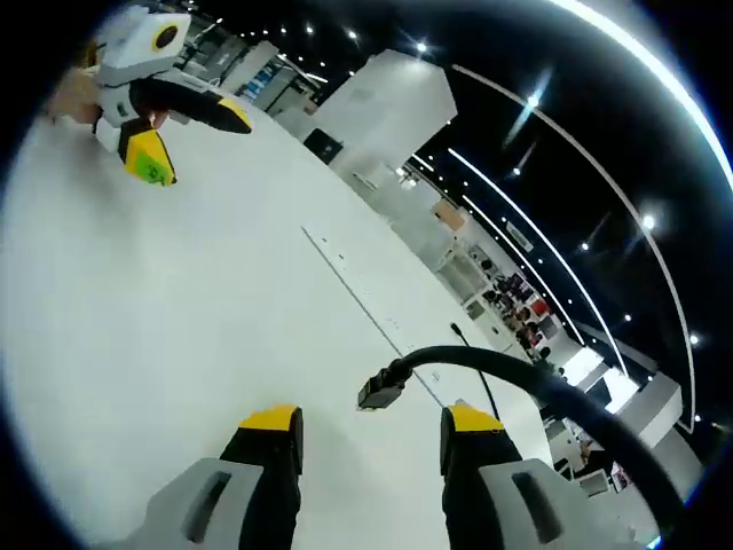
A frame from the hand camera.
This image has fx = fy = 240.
- d(the white tabletop at pixel (171, 321), the point at (510, 119)): 398 cm
- the white tabletop at pixel (171, 321)-to-point at (260, 230) depth gap: 13 cm
- the point at (510, 119) range from camera: 238 cm
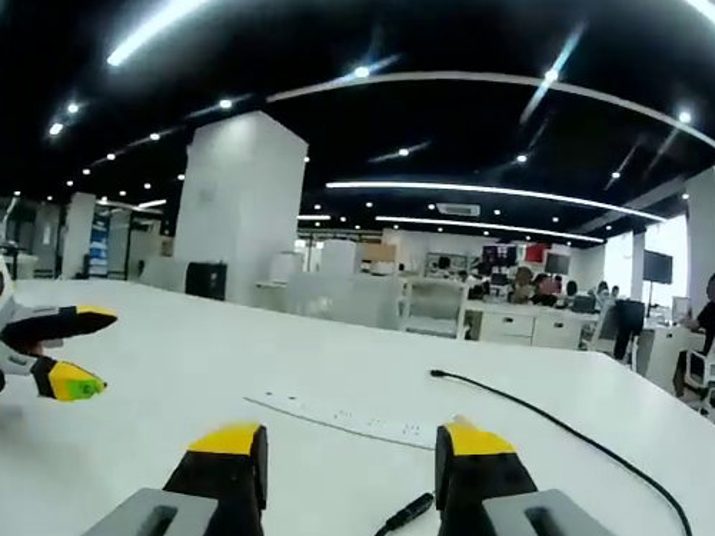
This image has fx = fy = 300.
- d(the plug at pixel (411, 506), the point at (296, 360)): 41 cm
- the plug at pixel (411, 506)-to-port strip at pixel (341, 418) depth gap: 17 cm
- the point at (368, 312) range from camera: 117 cm
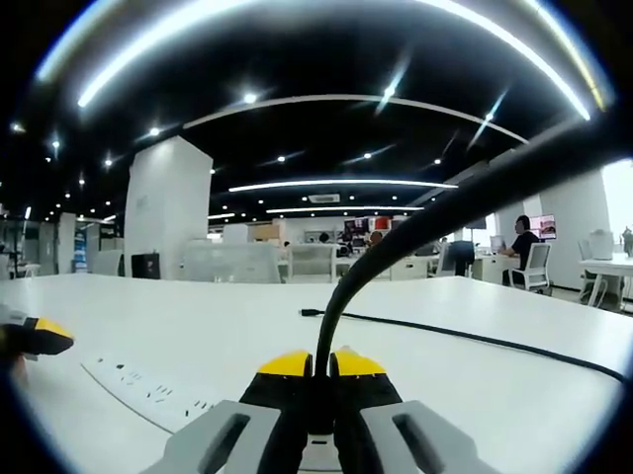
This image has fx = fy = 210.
- d(the white desk at pixel (227, 327), the point at (488, 268)): 265 cm
- the white desk at pixel (227, 327)-to-small connector at pixel (313, 312) depth gap: 6 cm
- the point at (430, 170) range from camera: 442 cm
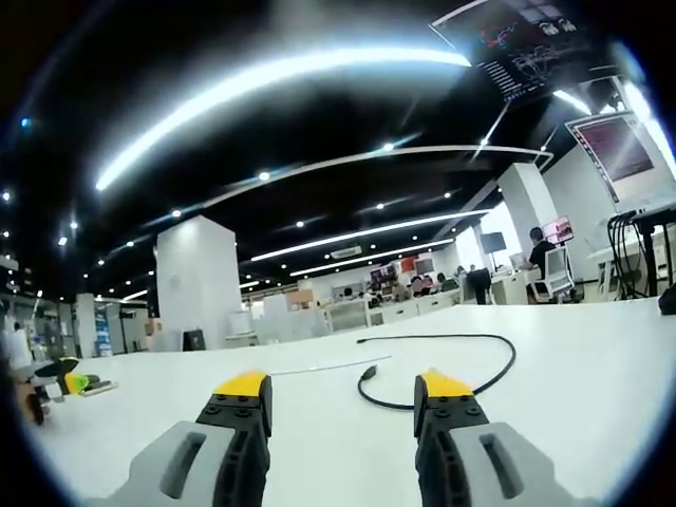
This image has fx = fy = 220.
- d(the point at (504, 194), the point at (485, 194)): 121 cm
- the point at (452, 125)-to-point at (390, 255) depth gap: 312 cm
- the point at (485, 194) range from camera: 449 cm
